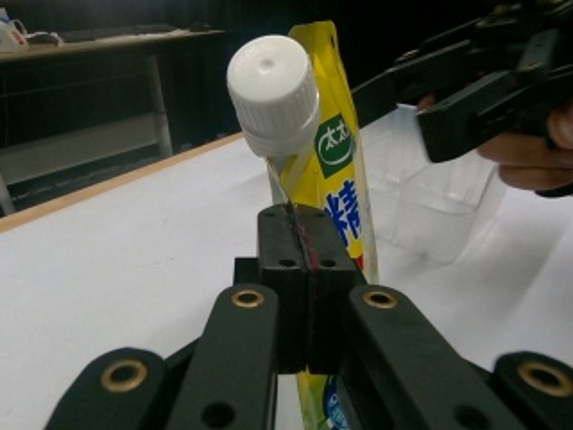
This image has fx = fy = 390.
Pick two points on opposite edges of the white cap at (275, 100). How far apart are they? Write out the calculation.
Real size ≈ 3.7 cm
Edge pixels: (259, 37), (290, 155)
Size in pixels = √((290 − 259)² + (155 − 37)²) = 122 px
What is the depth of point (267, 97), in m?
0.103
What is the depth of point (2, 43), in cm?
101.6
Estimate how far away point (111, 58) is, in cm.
117.3
